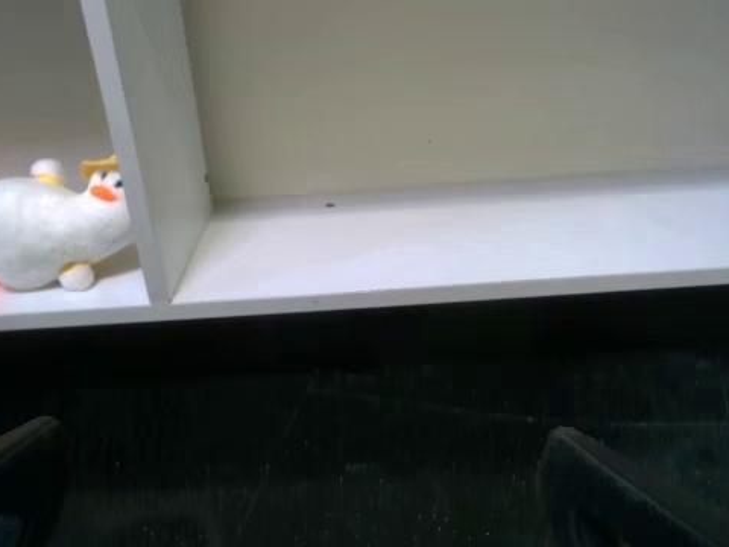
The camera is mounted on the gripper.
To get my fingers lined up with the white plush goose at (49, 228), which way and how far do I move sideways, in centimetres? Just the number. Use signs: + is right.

-16.6

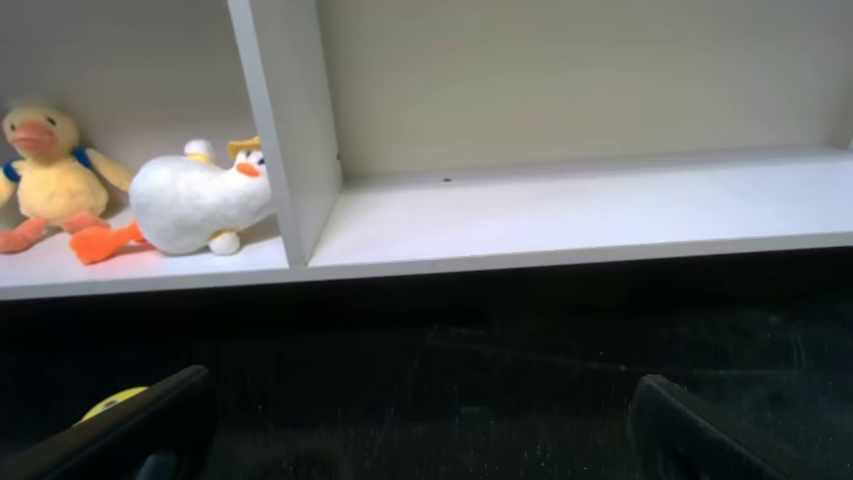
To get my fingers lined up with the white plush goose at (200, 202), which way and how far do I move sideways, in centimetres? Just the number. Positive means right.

-16.6

